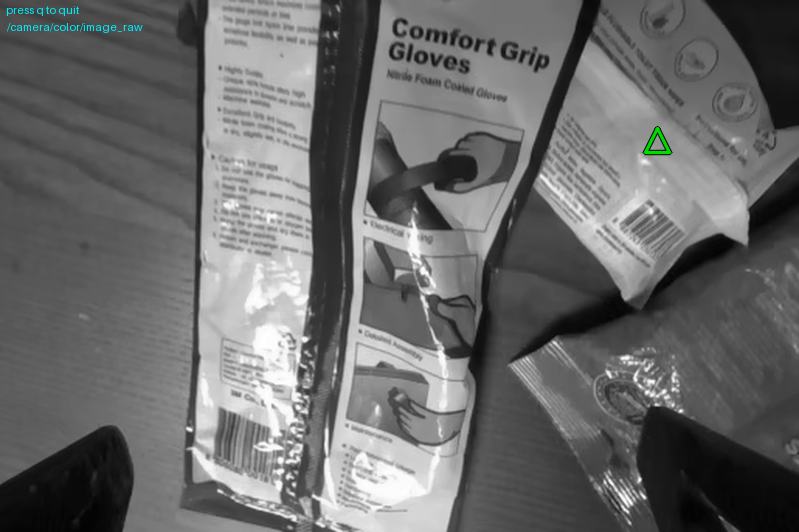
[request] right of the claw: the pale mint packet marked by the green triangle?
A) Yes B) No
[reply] A) Yes
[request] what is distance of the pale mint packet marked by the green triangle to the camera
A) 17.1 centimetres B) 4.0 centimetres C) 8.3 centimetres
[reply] A) 17.1 centimetres
